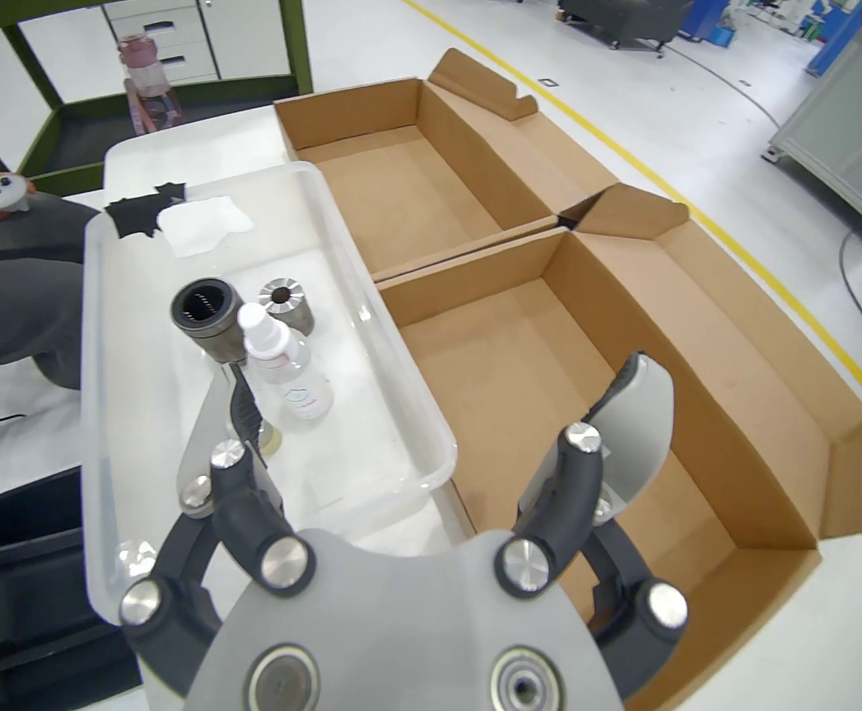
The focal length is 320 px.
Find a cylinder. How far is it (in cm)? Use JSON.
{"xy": [205, 307], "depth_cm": 27.6}
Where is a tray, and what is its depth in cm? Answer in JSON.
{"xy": [351, 472], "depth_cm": 26.5}
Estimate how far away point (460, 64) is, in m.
0.46
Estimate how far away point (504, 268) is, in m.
0.32
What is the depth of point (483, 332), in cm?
33.1
